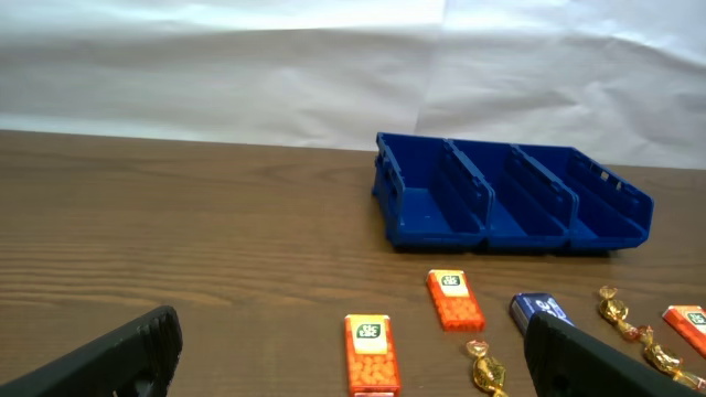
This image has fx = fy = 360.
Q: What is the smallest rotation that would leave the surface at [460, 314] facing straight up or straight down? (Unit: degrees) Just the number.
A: 13
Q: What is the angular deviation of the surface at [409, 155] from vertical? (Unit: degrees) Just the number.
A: 1
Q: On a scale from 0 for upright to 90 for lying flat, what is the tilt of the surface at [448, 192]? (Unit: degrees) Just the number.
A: 3
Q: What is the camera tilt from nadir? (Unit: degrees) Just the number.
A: 59
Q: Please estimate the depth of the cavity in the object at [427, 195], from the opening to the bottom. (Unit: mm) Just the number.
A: 80
